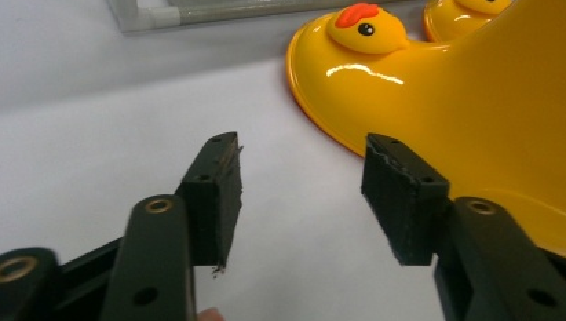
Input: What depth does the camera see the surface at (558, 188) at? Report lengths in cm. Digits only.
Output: 13.5
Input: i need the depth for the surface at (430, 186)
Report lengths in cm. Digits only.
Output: 7.7
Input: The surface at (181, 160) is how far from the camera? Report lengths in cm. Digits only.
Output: 15.0
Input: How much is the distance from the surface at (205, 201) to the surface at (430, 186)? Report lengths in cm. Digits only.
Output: 5.8
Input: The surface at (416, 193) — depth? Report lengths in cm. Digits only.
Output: 7.8
